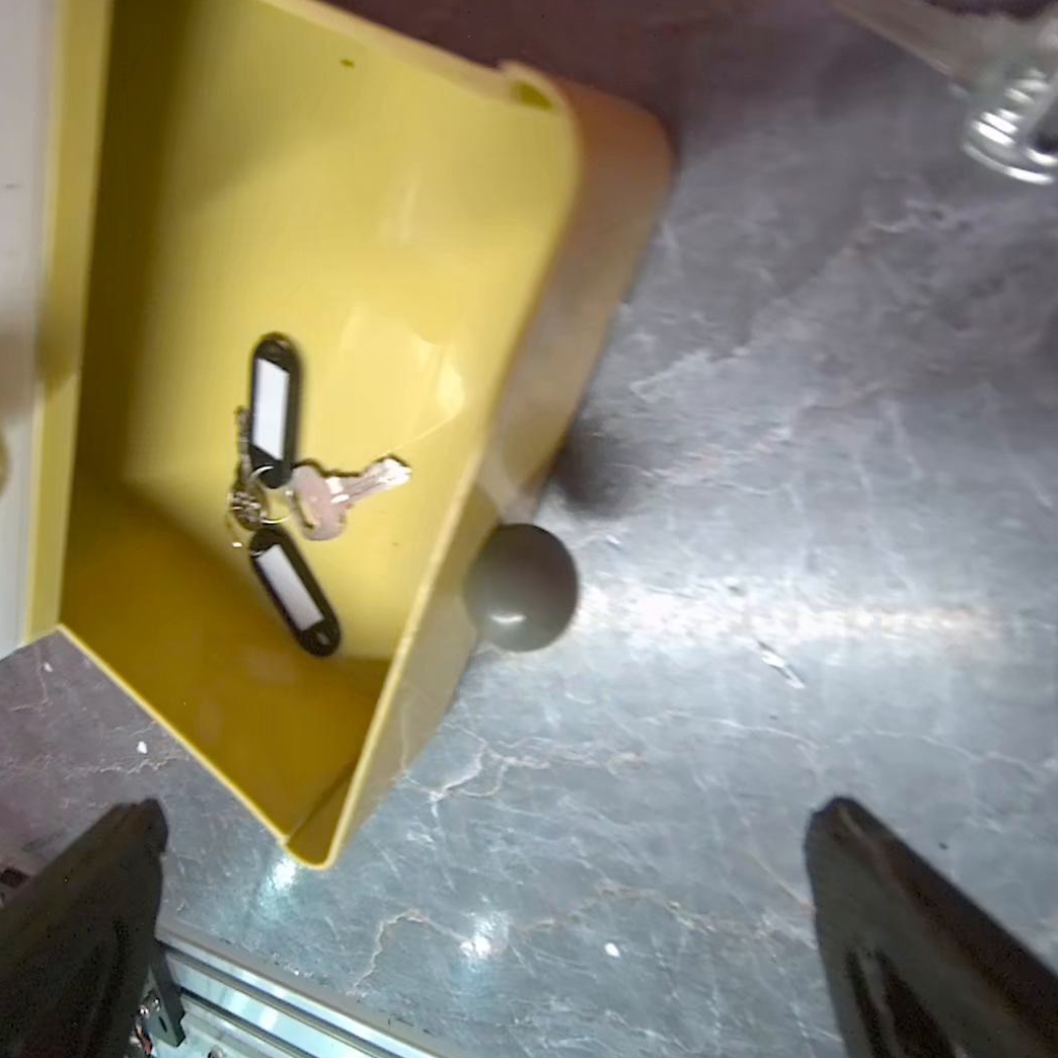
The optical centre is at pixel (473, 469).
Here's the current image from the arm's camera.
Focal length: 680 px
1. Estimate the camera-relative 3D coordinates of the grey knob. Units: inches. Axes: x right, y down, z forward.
0.4, 1.1, 6.0
